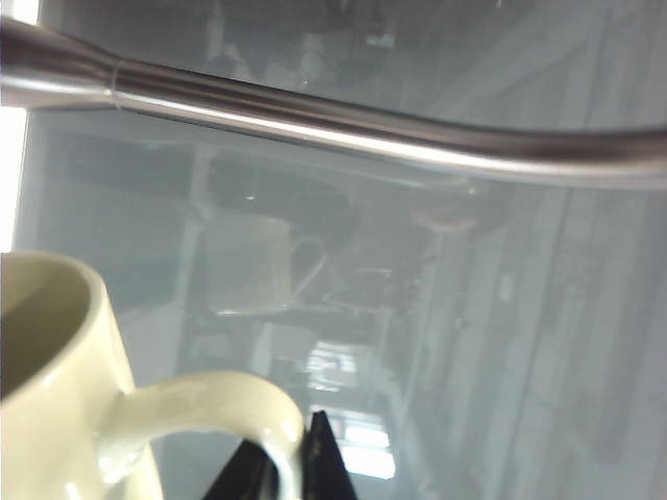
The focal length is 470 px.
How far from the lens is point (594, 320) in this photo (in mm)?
323

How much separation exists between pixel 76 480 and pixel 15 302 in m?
0.061

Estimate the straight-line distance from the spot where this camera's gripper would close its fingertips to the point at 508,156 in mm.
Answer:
172

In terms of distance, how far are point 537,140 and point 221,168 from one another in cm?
18.5

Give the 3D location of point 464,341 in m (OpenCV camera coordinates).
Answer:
(0.084, 0.063, 0.320)

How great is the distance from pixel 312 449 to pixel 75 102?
21.1cm

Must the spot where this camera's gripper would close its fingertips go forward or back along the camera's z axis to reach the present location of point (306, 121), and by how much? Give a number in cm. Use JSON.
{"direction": "forward", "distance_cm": 12.9}

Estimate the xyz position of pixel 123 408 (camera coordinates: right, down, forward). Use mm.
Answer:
(-37, 28, 82)

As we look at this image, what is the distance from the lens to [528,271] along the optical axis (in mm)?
316

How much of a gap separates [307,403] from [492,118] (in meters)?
0.224

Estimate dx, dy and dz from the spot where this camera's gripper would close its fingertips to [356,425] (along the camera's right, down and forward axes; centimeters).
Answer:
(2.1, 8.4, 23.0)

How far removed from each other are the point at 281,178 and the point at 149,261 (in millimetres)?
101

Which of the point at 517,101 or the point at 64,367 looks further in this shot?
the point at 517,101

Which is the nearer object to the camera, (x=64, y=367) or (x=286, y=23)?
(x=64, y=367)

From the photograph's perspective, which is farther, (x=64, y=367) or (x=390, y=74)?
(x=390, y=74)

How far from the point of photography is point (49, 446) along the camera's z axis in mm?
69

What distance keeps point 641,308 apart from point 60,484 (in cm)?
35.3

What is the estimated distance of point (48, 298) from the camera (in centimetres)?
11.2

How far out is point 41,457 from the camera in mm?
68

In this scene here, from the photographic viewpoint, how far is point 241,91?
223 millimetres

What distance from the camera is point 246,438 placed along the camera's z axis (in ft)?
0.267

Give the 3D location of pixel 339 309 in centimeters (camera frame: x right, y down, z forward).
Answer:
(0.0, 4.1, 31.5)

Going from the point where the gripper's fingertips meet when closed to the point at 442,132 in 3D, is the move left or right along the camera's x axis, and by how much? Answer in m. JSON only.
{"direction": "right", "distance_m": 0.058}

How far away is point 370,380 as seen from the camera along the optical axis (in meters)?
0.321

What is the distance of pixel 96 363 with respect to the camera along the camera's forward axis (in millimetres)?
81
